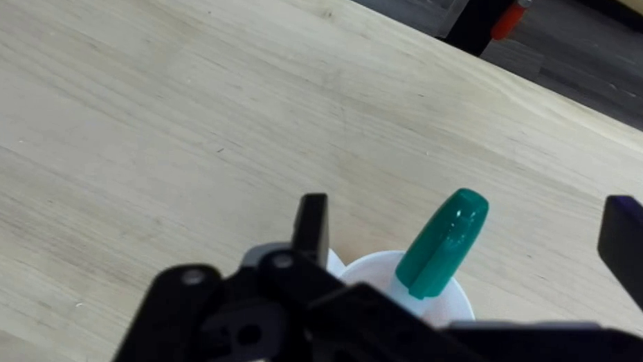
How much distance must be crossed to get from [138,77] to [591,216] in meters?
0.310

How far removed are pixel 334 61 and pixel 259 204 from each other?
0.368 ft

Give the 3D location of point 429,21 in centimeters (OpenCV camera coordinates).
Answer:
(31.3, -46.3, 143.1)

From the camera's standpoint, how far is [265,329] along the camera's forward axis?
118 millimetres

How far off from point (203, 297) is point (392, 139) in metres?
0.245

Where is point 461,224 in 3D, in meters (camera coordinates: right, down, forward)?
(0.055, 0.017, 0.195)

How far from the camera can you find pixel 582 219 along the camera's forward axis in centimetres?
32.7

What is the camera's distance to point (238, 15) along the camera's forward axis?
35.1 centimetres

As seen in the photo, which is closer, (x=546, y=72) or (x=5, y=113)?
(x=5, y=113)

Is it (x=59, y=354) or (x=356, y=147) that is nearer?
(x=59, y=354)

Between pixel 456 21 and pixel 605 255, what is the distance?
59.8 cm

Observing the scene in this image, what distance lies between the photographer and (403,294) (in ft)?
0.697

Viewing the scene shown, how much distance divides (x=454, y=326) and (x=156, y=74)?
28.4 centimetres

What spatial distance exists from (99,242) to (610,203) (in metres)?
0.262

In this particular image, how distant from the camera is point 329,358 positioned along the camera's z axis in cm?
9.6

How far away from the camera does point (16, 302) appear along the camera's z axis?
0.288 meters

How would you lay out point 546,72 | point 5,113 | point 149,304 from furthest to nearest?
point 546,72, point 5,113, point 149,304

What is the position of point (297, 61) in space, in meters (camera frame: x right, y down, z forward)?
(-0.016, -0.081, 0.344)

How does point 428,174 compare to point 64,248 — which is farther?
point 428,174

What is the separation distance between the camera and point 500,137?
341mm

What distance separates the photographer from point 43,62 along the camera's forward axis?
0.330m

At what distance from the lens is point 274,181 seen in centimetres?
31.8

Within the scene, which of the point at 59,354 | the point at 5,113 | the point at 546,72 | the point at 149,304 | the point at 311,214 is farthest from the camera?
the point at 546,72
